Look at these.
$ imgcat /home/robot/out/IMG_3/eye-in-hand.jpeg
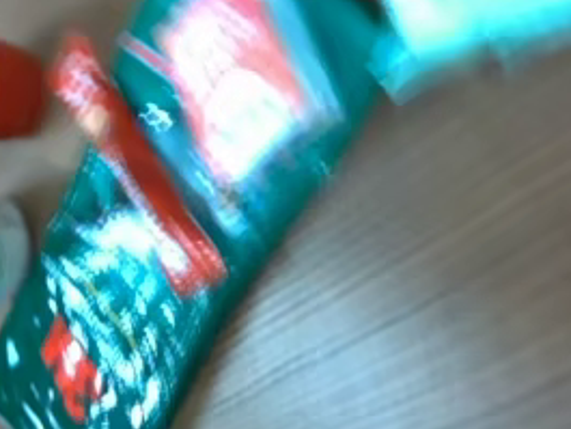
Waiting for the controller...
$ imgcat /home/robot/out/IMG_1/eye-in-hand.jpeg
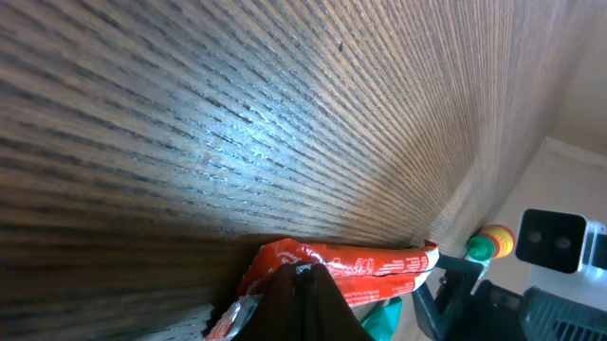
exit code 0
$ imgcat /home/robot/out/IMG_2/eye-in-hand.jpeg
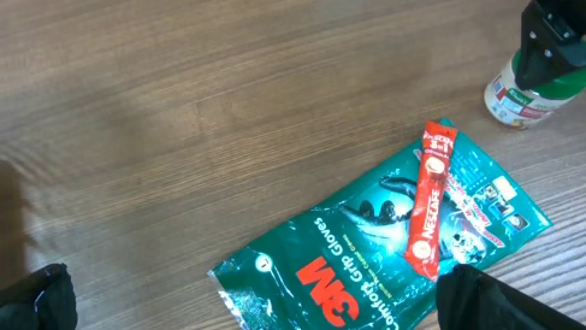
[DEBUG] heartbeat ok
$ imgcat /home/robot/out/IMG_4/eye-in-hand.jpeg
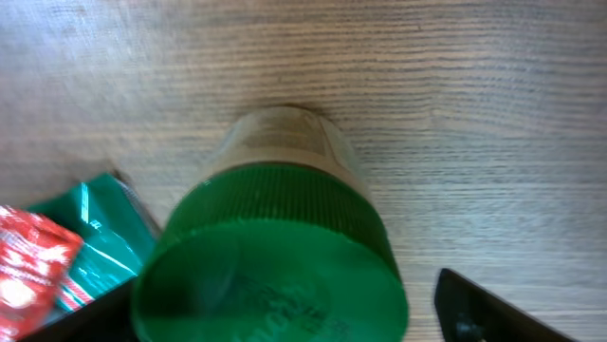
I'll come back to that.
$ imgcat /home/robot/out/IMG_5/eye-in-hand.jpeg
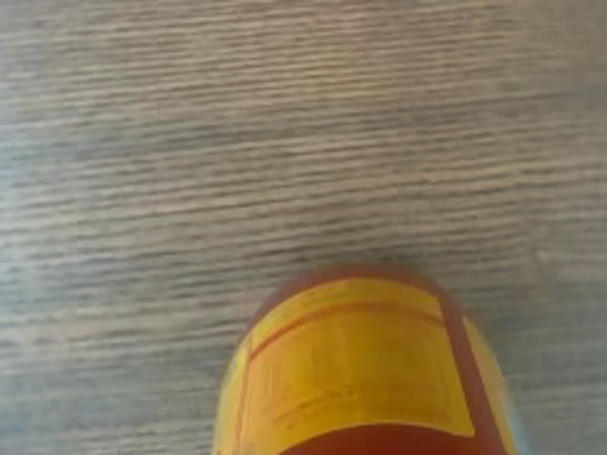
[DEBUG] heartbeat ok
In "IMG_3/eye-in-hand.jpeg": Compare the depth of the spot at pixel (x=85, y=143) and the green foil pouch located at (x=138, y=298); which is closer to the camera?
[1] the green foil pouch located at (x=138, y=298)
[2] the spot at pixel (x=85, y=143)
[1]

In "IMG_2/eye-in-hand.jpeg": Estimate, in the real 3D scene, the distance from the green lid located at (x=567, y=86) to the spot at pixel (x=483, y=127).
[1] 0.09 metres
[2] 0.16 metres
[1]

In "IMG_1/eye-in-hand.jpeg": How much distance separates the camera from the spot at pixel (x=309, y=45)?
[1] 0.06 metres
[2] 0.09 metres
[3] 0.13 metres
[1]

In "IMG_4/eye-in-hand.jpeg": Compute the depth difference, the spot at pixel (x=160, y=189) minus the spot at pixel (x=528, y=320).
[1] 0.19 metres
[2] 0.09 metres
[2]

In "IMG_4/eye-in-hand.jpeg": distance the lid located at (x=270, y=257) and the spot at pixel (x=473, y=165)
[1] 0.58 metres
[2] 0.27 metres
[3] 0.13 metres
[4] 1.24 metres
[3]

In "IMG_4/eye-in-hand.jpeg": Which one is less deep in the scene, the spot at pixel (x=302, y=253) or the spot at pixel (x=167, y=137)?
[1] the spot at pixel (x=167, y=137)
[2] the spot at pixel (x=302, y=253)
[2]

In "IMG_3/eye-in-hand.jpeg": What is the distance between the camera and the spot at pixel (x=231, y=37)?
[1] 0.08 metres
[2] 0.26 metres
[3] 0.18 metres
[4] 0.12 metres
[2]

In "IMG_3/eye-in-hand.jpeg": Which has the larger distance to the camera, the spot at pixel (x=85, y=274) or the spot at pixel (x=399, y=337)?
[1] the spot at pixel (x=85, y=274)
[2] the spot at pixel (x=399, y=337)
[1]

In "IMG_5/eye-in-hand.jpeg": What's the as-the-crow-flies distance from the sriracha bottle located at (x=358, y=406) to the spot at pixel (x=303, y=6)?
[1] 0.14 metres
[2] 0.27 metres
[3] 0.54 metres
[1]

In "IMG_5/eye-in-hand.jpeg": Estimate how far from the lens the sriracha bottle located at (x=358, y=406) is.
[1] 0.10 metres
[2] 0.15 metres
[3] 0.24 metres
[1]

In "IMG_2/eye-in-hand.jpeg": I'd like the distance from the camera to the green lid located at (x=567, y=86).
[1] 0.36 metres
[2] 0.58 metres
[1]

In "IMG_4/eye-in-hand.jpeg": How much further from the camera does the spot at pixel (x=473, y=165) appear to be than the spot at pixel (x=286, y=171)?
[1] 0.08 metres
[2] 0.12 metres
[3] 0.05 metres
[1]

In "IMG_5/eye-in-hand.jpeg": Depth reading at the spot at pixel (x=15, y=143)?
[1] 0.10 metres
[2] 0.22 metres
[2]

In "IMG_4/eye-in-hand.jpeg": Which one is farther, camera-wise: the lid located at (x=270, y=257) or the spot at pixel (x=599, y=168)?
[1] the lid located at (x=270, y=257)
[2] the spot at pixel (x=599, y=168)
[2]

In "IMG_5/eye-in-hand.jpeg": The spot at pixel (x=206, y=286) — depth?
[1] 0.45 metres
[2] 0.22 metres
[2]

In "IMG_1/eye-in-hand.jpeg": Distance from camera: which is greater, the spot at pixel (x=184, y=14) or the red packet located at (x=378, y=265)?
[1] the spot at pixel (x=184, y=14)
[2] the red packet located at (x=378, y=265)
[2]

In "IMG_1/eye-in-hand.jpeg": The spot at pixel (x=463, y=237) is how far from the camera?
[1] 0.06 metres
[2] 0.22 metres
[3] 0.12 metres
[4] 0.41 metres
[4]

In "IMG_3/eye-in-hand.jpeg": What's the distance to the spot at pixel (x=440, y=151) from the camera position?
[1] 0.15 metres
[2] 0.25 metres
[2]

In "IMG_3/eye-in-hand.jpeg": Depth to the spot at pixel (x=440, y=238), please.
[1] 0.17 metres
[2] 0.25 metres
[2]

